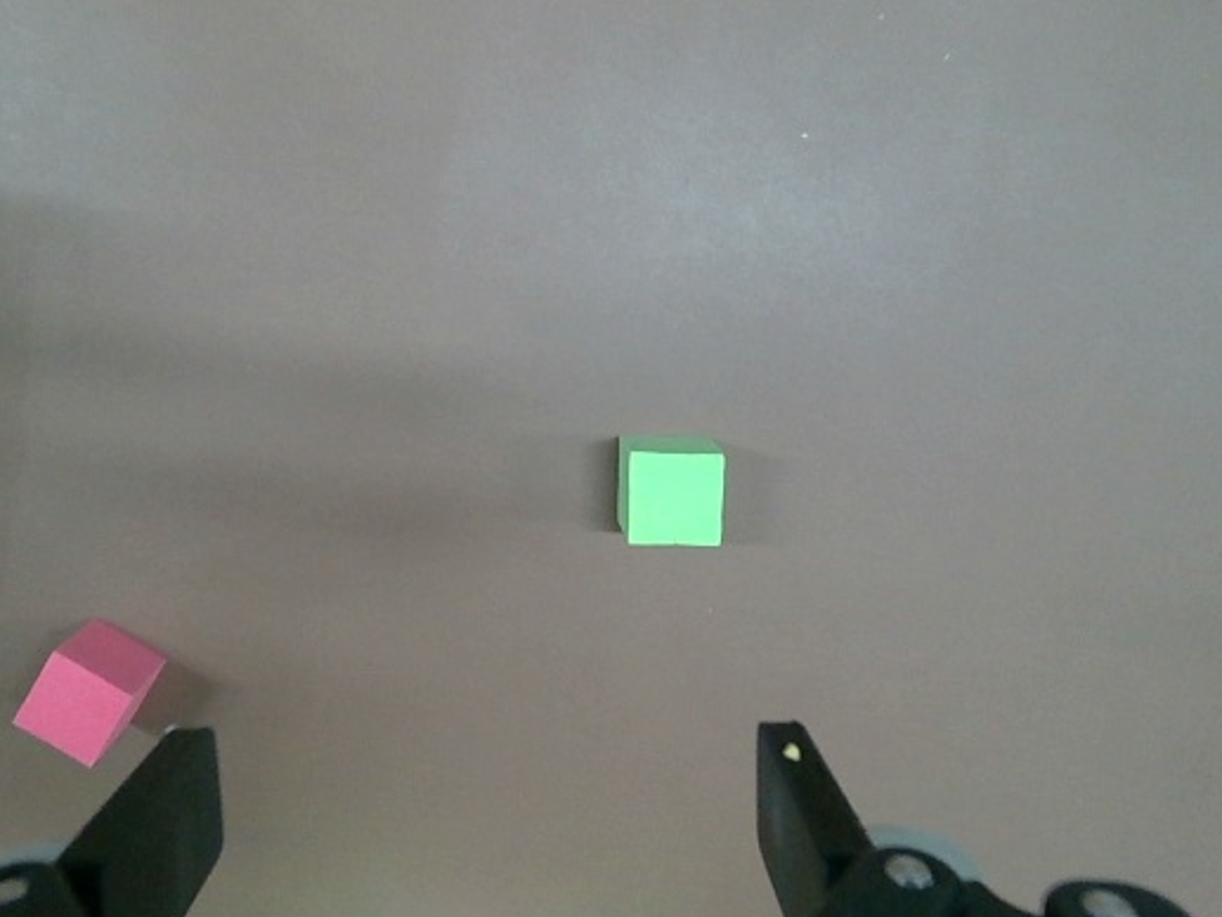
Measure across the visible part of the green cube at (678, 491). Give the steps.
Real size ≈ 6.3 cm
Endpoints: (620, 491), (722, 491)
Apparent size = 722 - 620 = 102 px
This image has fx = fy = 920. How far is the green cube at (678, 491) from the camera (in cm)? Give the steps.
Distance from the camera = focal length * real size / apparent size = 920 * 6.3 / 102 = 56.8 cm
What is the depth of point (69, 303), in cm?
61.3
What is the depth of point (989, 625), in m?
0.641
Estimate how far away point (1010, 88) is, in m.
0.587
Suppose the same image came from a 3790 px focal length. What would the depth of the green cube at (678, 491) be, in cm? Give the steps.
Distance from the camera = focal length * real size / apparent size = 3790 * 6.3 / 102 = 234.1 cm
